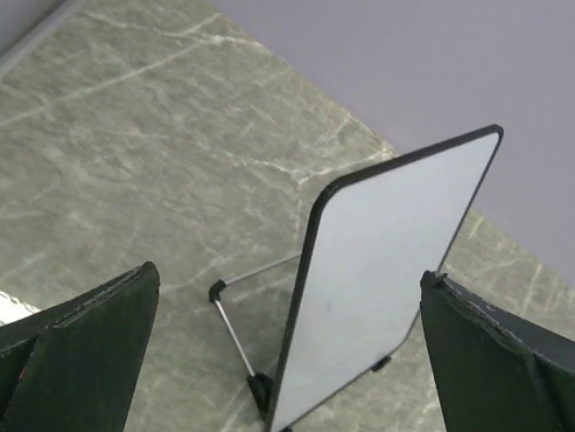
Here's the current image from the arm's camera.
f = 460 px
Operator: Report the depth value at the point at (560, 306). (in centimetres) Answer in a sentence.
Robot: Looking through the camera, the point at (560, 306) is about 76.2 centimetres away.
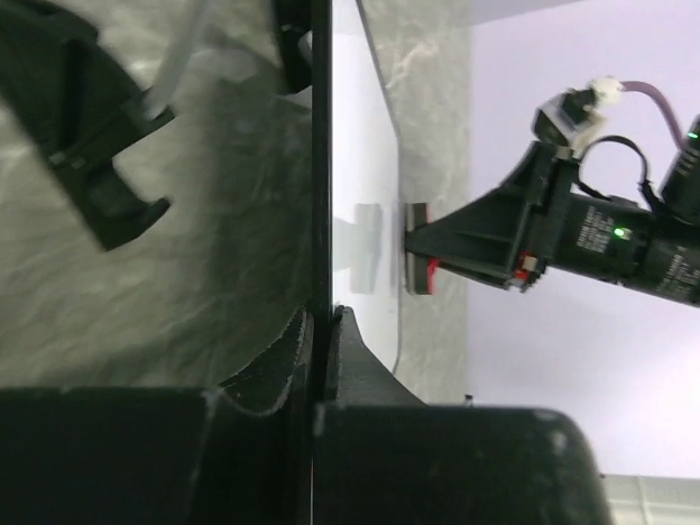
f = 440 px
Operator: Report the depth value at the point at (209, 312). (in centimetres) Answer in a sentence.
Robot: Looking through the camera, the point at (209, 312) is about 19.8 centimetres away.
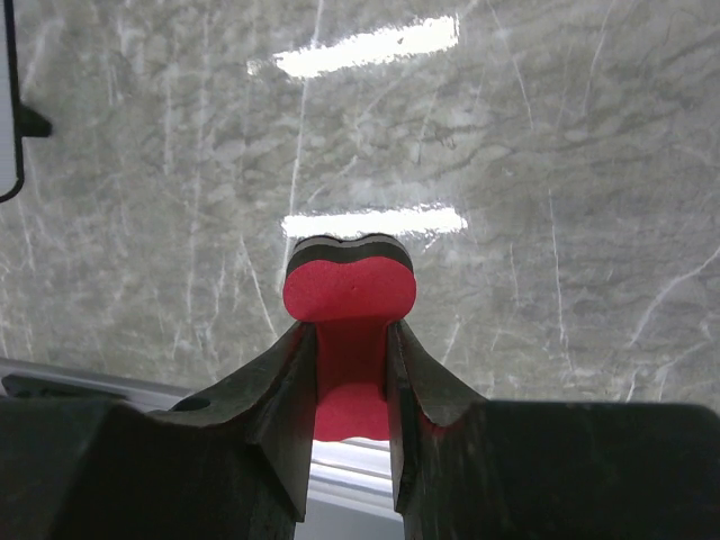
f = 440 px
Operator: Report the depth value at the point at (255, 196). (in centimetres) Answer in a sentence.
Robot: Looking through the camera, the point at (255, 196) is about 30.1 centimetres away.
